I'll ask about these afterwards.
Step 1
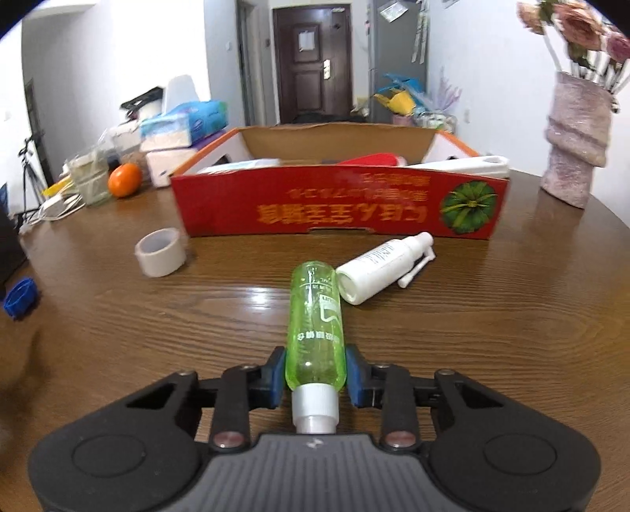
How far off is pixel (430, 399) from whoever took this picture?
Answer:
About 85 millimeters.
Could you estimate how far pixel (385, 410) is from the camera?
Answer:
About 70 millimeters.
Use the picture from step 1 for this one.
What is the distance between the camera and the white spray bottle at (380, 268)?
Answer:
About 196 millimeters.
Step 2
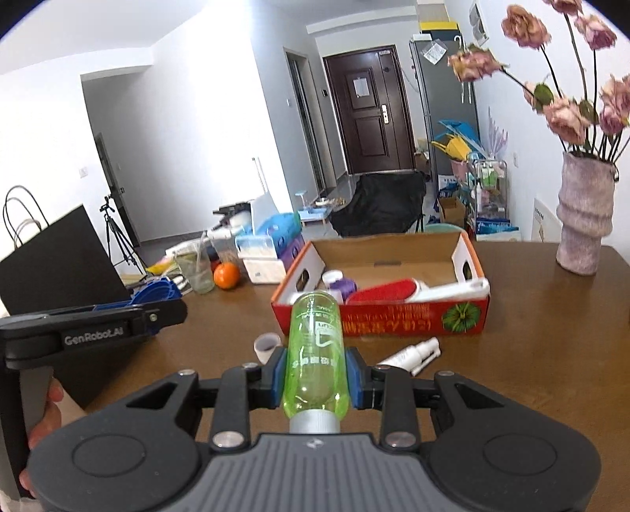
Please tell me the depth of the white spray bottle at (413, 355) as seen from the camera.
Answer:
About 360 millimeters.
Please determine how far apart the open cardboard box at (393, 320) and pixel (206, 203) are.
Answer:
About 3367 millimeters.
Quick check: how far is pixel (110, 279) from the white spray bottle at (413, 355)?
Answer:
About 576 millimeters.
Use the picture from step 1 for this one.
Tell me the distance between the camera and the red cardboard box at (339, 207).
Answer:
About 257 millimeters.
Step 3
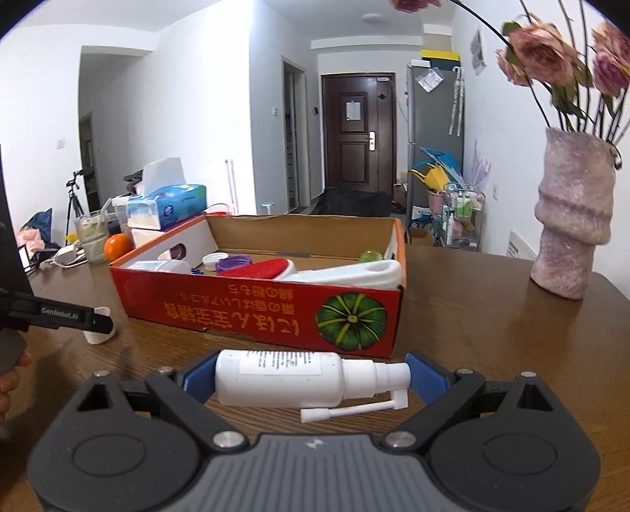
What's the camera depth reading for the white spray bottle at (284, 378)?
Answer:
About 111 millimeters.
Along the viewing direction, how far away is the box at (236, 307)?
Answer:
About 260 millimeters.
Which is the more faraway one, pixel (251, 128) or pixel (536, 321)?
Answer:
Pixel (251, 128).
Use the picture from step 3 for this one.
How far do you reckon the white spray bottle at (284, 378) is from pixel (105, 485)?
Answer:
About 82 millimeters.
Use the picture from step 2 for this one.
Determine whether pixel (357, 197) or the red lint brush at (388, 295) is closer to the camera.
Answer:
The red lint brush at (388, 295).
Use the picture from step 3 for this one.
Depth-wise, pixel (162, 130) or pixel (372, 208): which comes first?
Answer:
Pixel (372, 208).
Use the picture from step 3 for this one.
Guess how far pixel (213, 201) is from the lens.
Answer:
About 2905 millimeters.
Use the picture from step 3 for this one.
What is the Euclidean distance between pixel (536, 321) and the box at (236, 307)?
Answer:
About 339 millimeters.
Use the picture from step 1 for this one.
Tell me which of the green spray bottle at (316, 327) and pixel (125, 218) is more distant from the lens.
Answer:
Pixel (125, 218).
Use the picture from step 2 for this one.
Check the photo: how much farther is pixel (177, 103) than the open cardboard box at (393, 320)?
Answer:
About 2184 millimeters.
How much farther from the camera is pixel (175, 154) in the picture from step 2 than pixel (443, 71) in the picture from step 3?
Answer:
969 millimeters.
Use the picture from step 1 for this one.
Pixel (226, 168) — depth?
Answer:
About 252 millimeters.
